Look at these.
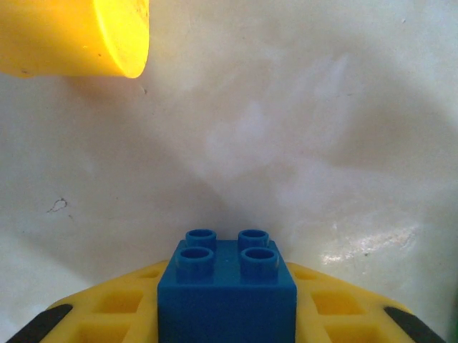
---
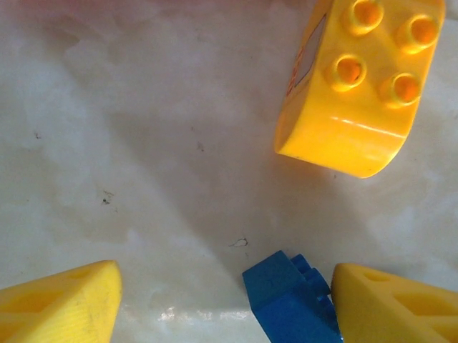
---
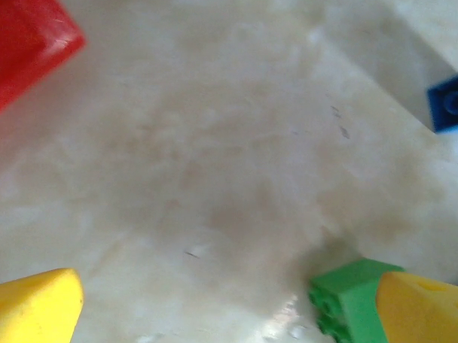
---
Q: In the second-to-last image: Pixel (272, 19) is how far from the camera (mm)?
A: 115 mm
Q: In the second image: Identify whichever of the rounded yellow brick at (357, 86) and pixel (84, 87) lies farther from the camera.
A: pixel (84, 87)
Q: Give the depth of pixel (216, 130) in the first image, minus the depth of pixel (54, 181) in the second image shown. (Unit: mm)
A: -23 mm
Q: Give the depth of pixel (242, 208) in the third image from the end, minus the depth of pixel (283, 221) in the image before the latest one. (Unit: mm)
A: -23 mm
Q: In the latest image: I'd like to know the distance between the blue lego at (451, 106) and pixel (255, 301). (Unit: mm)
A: 172 mm
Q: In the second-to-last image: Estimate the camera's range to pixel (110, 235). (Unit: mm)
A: 114 mm
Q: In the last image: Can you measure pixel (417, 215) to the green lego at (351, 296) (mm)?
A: 85 mm
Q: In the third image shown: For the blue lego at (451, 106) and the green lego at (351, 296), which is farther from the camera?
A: the blue lego
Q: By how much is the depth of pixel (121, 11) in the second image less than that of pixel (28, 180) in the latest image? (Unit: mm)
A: 35 mm
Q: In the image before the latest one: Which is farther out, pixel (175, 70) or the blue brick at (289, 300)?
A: pixel (175, 70)
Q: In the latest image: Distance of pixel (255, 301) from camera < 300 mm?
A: yes
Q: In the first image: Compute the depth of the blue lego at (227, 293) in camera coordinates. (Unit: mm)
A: 65 mm
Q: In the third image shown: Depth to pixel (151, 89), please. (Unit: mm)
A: 167 mm
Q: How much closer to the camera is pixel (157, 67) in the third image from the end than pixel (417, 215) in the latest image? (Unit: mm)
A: 99 mm
